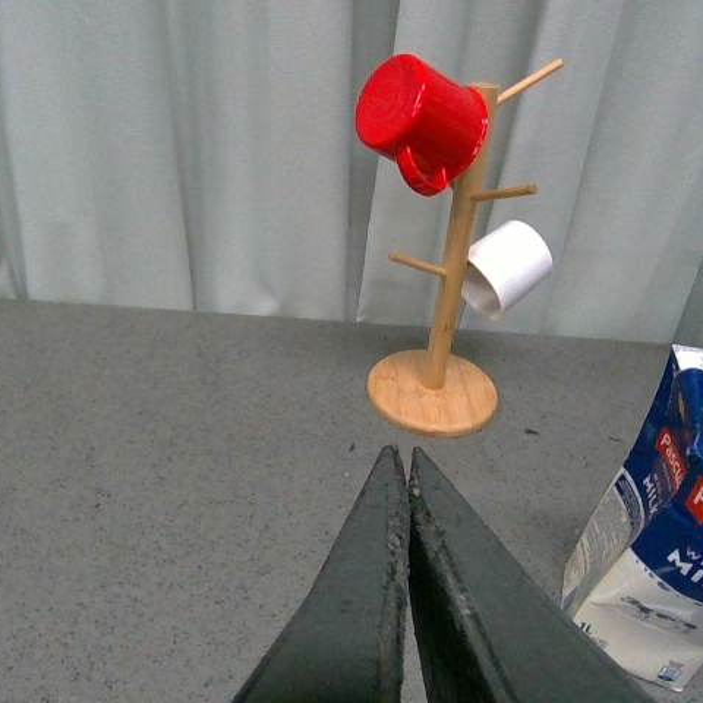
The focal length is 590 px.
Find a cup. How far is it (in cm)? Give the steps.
Position in the image: (508, 259)
Opposite edges: (479, 240), (525, 293)
Apparent size = sqrt((525 - 479)^2 + (293 - 240)^2) = 70 px
True size: about 6.2 cm
Depth = focal length * true size / apparent size = 590 * 6.2 / 70 = 52.3 cm
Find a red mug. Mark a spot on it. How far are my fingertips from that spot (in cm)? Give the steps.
Where the fingertips would meet: pixel (399, 466), depth: about 10.2 cm
Red mug: pixel (418, 117), depth: about 38.3 cm
Forward = object depth - fingertip depth = 38.3 - 10.2 = 28.1 cm
Right of the fingertips: about 4.1 cm
Down from the fingertips: about -17.8 cm
Distance = sqrt(forward^2 + right^2 + down^2) = sqrt(28.1^2 + 4.1^2 + (-17.8)^2) = 33.5 cm
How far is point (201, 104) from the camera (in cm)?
58.7
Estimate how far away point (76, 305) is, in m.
0.70
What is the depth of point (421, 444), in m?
0.53
